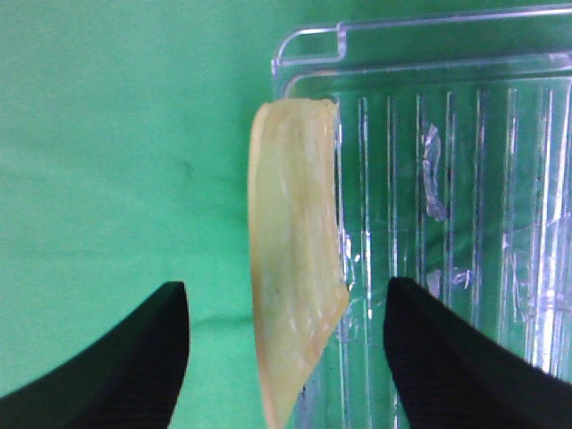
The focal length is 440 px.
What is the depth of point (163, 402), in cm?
9.9
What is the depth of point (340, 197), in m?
0.18
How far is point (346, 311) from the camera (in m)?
0.19
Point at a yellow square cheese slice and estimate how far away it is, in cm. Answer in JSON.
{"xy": [295, 224], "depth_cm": 13.7}
